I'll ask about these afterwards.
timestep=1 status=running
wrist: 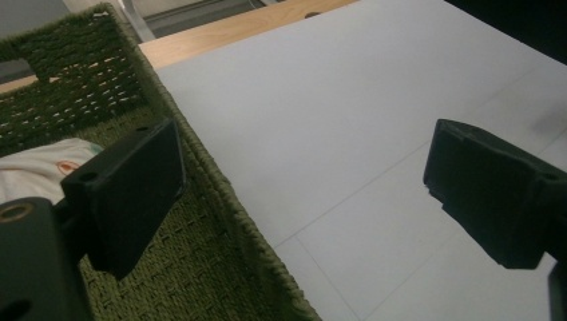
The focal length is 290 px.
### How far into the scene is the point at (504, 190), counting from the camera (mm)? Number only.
68

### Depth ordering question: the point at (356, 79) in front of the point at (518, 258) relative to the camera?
no

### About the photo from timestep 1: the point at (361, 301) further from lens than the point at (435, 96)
no

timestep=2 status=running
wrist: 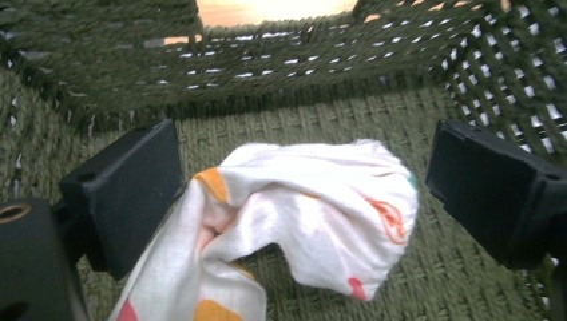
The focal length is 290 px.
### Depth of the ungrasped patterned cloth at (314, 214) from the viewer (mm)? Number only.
130

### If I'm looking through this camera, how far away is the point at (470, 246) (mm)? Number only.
178

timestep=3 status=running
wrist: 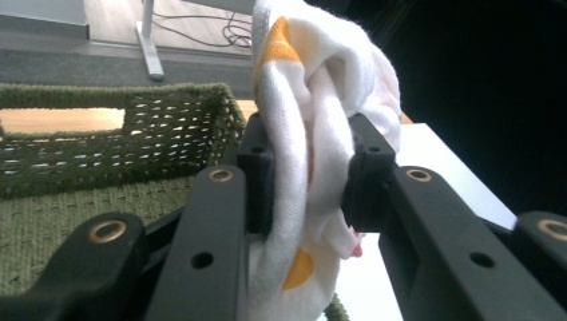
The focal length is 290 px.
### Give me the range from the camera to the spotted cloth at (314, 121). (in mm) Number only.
96

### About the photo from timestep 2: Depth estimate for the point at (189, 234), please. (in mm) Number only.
125

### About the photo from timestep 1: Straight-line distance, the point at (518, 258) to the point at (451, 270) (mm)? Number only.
239

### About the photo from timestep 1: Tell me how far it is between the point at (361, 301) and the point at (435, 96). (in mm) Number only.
305

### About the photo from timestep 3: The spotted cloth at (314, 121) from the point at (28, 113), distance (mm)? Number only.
370

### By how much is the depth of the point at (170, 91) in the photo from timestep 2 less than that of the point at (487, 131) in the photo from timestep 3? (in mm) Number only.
938

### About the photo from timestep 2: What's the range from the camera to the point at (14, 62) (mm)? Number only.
131

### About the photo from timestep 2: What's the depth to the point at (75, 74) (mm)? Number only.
149

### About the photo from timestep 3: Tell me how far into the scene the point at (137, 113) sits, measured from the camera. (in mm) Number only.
251

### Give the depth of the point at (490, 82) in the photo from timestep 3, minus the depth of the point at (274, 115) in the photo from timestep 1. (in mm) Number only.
728

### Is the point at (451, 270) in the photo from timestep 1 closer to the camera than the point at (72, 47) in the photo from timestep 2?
no

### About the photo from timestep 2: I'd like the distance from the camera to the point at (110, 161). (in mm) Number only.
67

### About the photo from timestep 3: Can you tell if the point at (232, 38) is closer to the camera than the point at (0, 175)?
no

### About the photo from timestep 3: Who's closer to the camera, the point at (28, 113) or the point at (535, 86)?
point at (28, 113)

